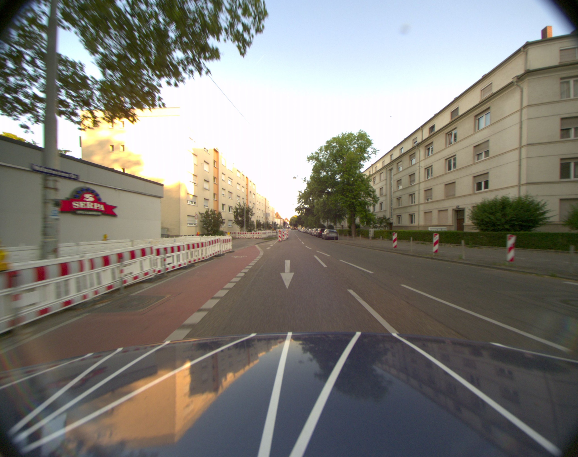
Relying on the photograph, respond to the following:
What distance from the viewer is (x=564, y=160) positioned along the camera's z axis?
15173 mm

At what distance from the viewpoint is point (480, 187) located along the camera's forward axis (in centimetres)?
2187

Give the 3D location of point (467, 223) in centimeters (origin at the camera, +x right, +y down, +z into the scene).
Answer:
(1840, -71, 2109)

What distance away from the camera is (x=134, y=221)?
11393mm

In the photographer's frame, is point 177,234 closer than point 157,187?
No

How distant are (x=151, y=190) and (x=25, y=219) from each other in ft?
19.4

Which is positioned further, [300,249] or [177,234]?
[177,234]

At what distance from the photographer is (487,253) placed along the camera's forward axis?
469 inches

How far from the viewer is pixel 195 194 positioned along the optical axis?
26.9 m

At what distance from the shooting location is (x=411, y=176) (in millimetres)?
31269

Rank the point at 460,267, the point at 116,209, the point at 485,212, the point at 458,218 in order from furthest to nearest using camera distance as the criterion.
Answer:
1. the point at 458,218
2. the point at 485,212
3. the point at 116,209
4. the point at 460,267

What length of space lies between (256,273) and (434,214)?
2712 centimetres

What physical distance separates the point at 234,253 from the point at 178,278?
285 inches

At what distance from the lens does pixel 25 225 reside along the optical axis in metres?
7.00

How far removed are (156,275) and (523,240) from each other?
1880 centimetres

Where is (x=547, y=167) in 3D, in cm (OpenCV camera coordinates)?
(1948, -482, 1537)

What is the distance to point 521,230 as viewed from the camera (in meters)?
13.7

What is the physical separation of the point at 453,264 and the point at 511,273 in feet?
6.53

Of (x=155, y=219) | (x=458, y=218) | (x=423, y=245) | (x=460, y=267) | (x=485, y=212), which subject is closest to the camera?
(x=460, y=267)

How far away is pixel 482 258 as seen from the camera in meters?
10.5

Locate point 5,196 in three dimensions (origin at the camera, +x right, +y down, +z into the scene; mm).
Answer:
(-9153, -1088, 6520)

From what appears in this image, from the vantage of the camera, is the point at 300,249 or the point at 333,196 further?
the point at 333,196

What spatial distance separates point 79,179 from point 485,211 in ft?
78.0
